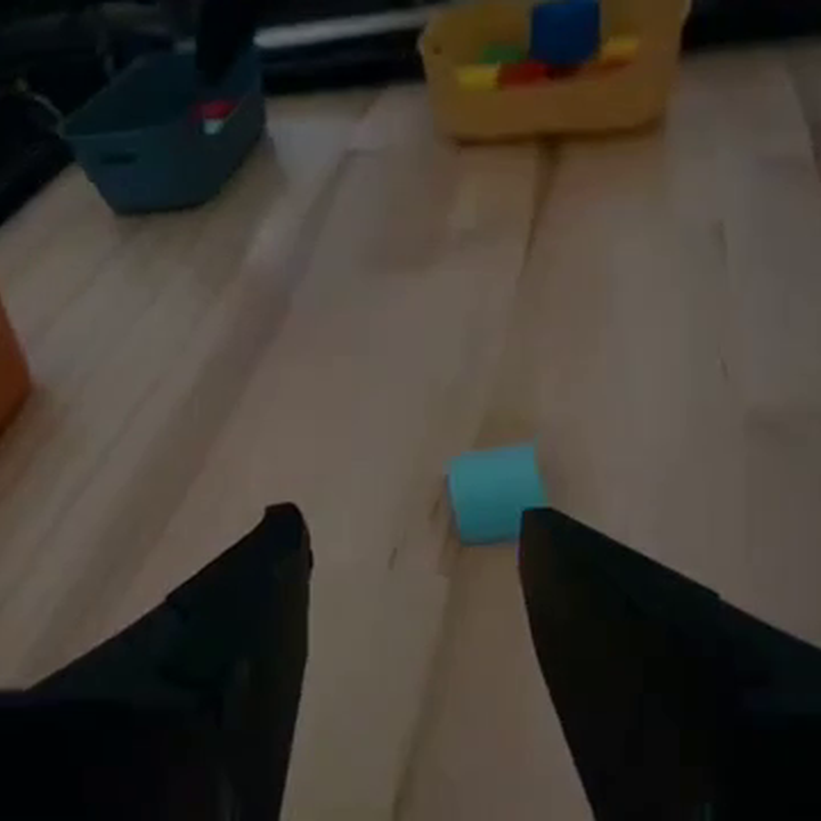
(1) I'm curious how wide the light blue block at 496,493 is.
A) 3.0cm B) 5.6cm C) 1.7cm D) 0.9cm
Solution: A
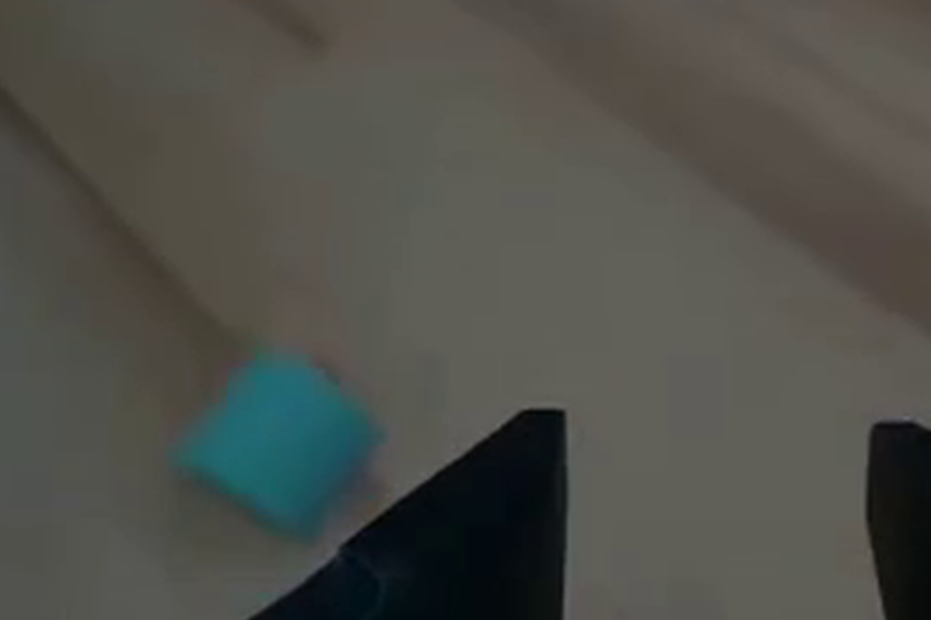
(2) I'm curious how wide the block at 271,439 is.
A) 2.0cm B) 10.9cm C) 3.6cm D) 6.2cm
Solution: C
